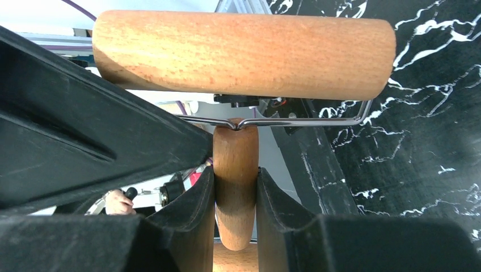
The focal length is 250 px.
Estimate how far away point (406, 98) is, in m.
0.295
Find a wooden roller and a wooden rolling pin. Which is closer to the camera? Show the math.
Wooden roller: pixel (236, 143), depth ≈ 11.0 cm
Wooden rolling pin: pixel (306, 56), depth ≈ 8.3 cm
Comparison: 8.3 < 11.0
Closer to the camera: wooden rolling pin
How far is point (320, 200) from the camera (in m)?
0.435
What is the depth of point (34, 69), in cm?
8.3
